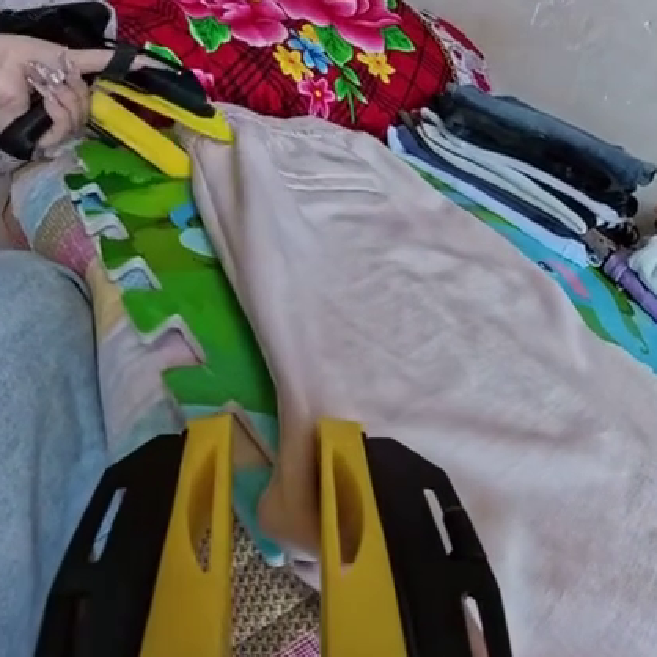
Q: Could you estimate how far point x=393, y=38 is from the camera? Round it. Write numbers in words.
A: Thirty-eight inches.
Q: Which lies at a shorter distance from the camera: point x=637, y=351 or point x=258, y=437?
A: Point x=258, y=437.
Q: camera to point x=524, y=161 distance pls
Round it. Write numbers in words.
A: Thirty inches.
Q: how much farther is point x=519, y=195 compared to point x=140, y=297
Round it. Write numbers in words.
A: Seventeen inches.
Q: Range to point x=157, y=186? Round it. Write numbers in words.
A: Nineteen inches.
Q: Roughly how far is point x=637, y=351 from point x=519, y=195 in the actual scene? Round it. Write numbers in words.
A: Fourteen inches.
